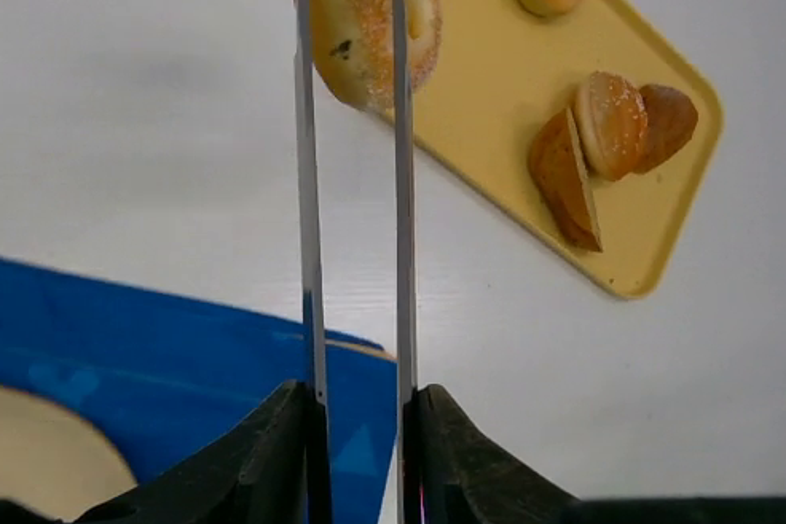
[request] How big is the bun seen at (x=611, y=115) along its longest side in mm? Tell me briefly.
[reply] 78 mm.
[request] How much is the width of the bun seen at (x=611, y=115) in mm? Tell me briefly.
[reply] 51 mm wide.
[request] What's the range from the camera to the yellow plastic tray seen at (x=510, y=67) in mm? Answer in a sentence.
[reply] I'd estimate 473 mm.
